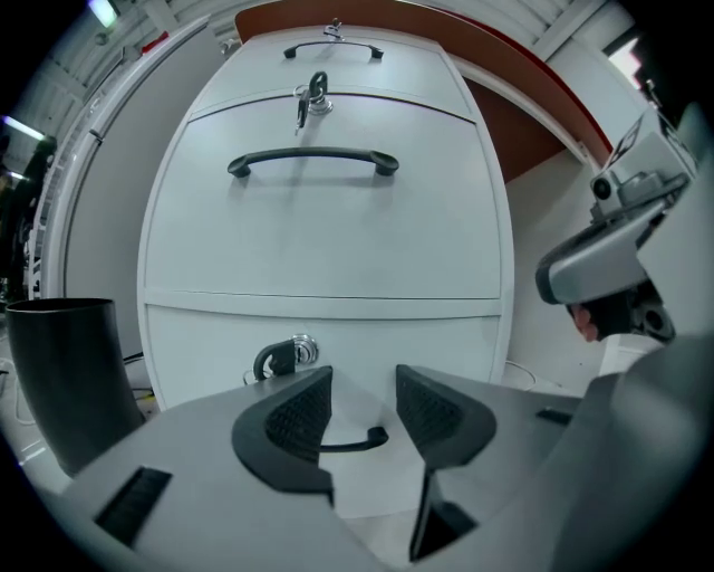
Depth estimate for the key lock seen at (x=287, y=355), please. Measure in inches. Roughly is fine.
4 inches
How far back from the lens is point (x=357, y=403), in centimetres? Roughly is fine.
10 centimetres
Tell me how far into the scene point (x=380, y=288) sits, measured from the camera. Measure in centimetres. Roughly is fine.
10 centimetres
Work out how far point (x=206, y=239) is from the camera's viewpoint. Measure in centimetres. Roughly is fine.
9 centimetres
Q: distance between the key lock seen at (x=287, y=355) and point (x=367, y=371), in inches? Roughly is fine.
2 inches
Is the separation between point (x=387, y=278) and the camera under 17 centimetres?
yes
